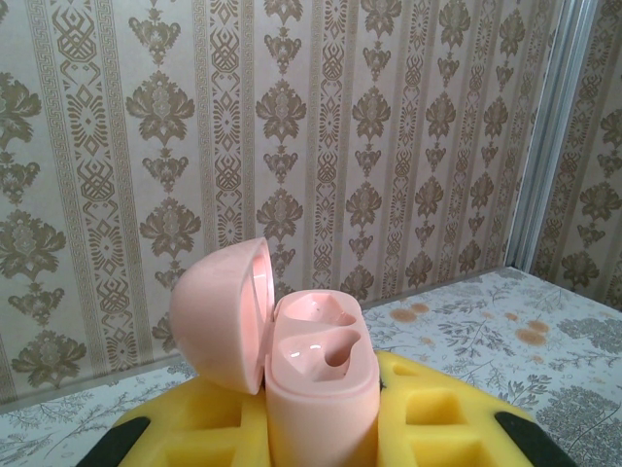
(1) Would pixel (498,325) be farther from the viewpoint than pixel (585,71)? (Y/N)
Solution: N
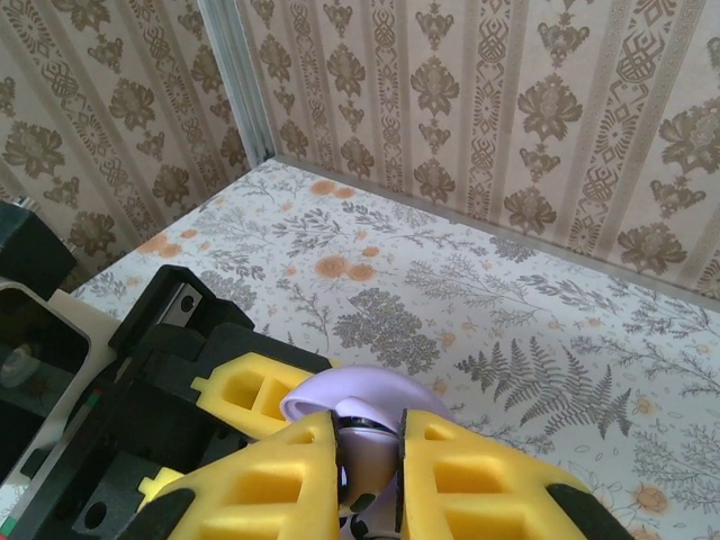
(2) Would pixel (542,395) be farther from the viewpoint than pixel (677,295)? (Y/N)
Solution: N
